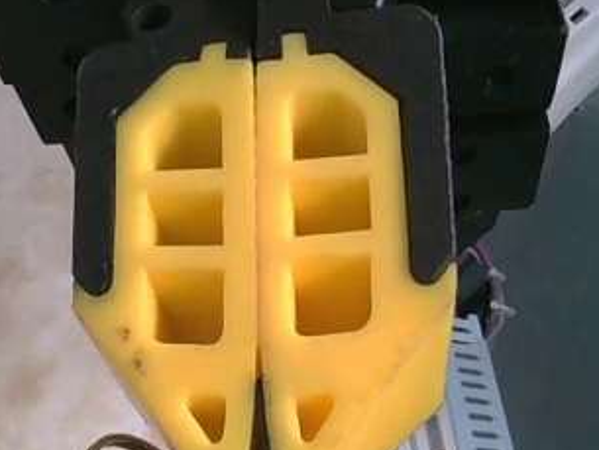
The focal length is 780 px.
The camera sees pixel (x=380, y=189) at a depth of 102mm.
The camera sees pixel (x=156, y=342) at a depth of 100mm.
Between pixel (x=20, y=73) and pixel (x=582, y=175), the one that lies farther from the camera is pixel (x=582, y=175).
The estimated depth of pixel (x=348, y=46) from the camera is 110mm.
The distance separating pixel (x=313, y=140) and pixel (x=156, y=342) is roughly 37mm.
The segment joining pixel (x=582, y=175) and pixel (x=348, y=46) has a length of 623mm.
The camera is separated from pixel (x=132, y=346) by 100mm.
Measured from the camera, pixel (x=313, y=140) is 114mm away.
